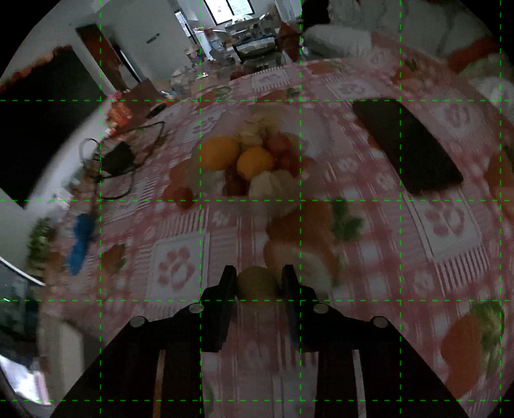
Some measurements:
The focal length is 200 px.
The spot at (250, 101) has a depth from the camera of 29.5 cm.
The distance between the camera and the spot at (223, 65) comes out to 66.1 cm.
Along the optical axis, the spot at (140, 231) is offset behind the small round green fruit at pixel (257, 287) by 10.1 cm.
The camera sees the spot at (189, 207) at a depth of 20.5 cm.
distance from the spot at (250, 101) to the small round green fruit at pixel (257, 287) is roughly 30.3 cm
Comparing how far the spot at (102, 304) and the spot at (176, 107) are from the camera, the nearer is the spot at (102, 304).
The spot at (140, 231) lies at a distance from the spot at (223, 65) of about 81.7 cm.
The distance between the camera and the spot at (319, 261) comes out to 13.5 cm.
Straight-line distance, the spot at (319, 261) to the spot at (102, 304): 25.8 cm.
